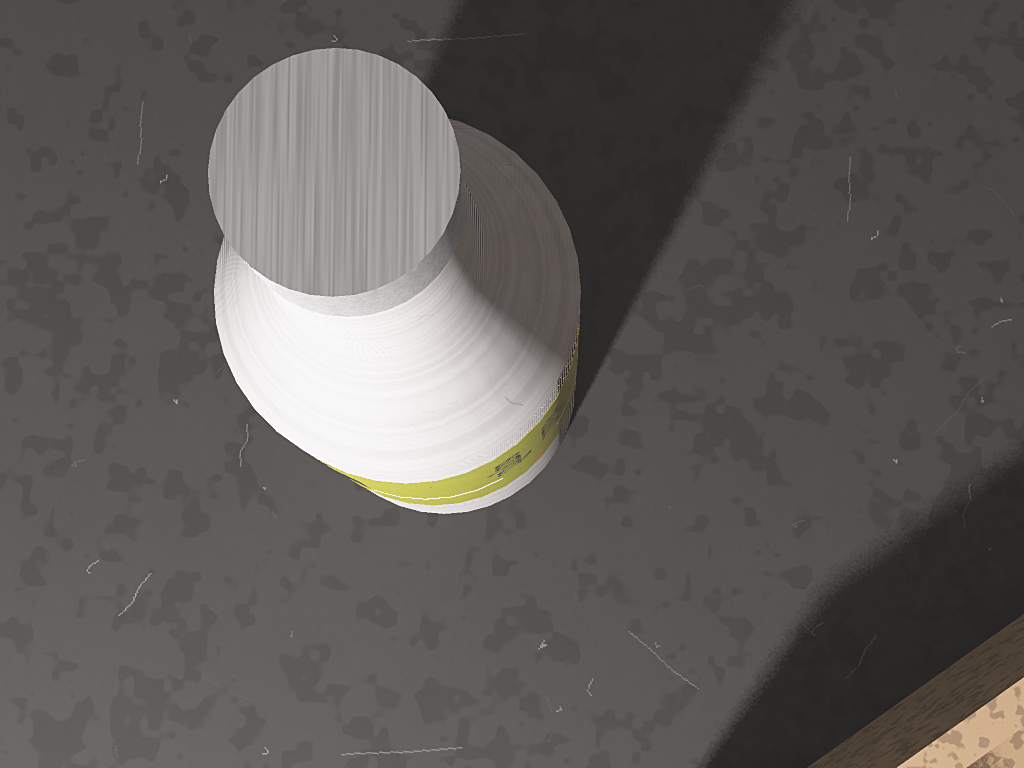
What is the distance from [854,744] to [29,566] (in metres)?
0.190

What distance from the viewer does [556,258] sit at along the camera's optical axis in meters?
0.327

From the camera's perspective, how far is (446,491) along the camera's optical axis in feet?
1.271

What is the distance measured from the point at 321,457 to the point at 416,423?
0.024 meters

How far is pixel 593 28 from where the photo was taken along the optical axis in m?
0.483

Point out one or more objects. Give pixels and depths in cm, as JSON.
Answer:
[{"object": "bottle", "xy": [392, 283], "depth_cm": 24.4}]

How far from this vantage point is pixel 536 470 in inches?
17.99

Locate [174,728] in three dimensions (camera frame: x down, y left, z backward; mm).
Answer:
(78, 76, -467)

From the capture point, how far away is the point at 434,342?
297 millimetres

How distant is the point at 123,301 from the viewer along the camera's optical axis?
478 mm

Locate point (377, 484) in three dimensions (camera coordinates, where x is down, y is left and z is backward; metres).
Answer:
(0.018, 0.024, -0.370)

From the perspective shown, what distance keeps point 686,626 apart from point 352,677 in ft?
0.251

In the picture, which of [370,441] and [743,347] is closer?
[370,441]

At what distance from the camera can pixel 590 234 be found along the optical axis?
477 millimetres

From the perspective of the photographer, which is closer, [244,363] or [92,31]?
[244,363]

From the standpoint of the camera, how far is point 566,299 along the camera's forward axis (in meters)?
0.330

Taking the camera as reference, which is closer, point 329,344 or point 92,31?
point 329,344

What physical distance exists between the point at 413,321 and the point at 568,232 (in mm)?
66
